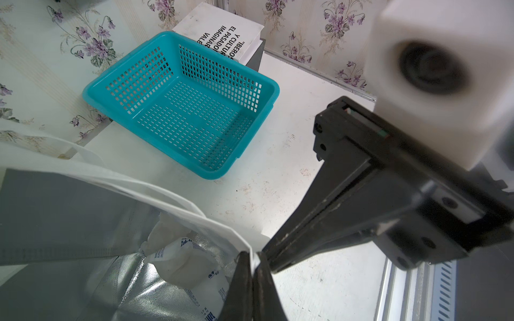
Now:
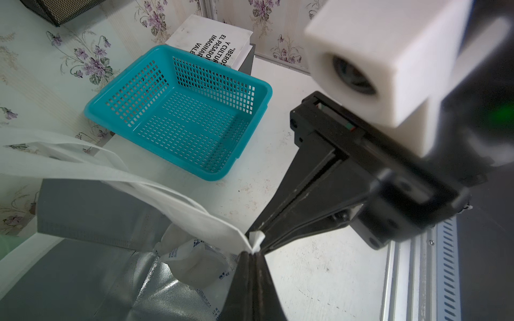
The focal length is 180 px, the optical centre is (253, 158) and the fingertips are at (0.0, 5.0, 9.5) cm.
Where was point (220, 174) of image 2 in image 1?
[219, 173]
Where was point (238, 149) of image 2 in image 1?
[240, 147]
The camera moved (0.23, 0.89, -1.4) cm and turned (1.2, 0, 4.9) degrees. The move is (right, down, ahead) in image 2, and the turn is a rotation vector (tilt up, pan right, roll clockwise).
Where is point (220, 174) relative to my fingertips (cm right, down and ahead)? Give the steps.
Same point in image 1: (219, 173)
Lens distortion: small
Corrected for the turn = (219, 173) rotated by (-1.2, 0, -4.9) degrees = (220, 180)
Shift in y = 180 - 174 = 6 px, too small to triangulate
Depth: about 32.0 cm
Right of the camera = (x - centre x) * depth / focal length = (220 - 253) * 32.0 / 180 = -5.9 cm
Down from the camera = (y - centre y) * depth / focal length = (174 - 158) * 32.0 / 180 = 2.8 cm
From the fingertips = (right, down, depth) - fingertips = (-5.9, 2.8, 32.0) - (0.0, 5.0, 9.5) = (-5.9, -2.2, 22.5) cm
Between the fingers? no
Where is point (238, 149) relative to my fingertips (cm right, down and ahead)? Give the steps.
Same point in image 1: (240, 147)
Lens distortion: small
Corrected for the turn = (240, 147) rotated by (-1.2, 0, -4.9) degrees = (239, 152)
Shift in y = 152 - 149 = 3 px, too small to triangulate
Depth: about 34.5 cm
Right of the camera = (x - centre x) * depth / focal length = (238 - 253) * 34.5 / 180 = -2.9 cm
Down from the camera = (y - centre y) * depth / focal length = (149 - 158) * 34.5 / 180 = -1.7 cm
From the fingertips = (right, down, depth) - fingertips = (-2.9, -1.7, 34.5) - (0.0, 5.0, 9.5) = (-2.9, -6.7, 25.0) cm
Between the fingers? no
